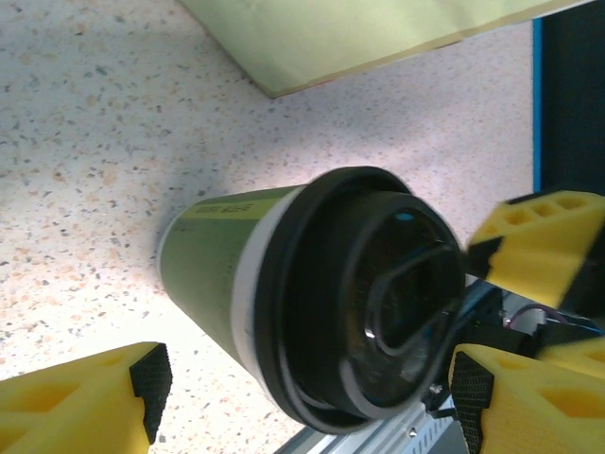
Which sits in front relative to the camera, the spot at pixel (247, 14) or the spot at pixel (479, 58)? Answer in JSON.
=> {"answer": "spot at pixel (247, 14)"}
Which sits in front relative to the camera, the spot at pixel (296, 146) or the spot at pixel (21, 284)? Answer in JSON.
=> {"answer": "spot at pixel (21, 284)"}
Which sits in front relative to the camera, the spot at pixel (503, 77) or the spot at pixel (231, 159)? Answer in JSON.
=> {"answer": "spot at pixel (231, 159)"}
please estimate depth for the spot at pixel (14, 178)
Report lengths in inches. Roughly is fine. Answer in JSON.
=> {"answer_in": 6}
Between the spot at pixel (247, 14) and the spot at pixel (479, 58), what's the distance? Report lengths in inches. Roughly is fine. Answer in JSON.
=> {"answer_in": 14}
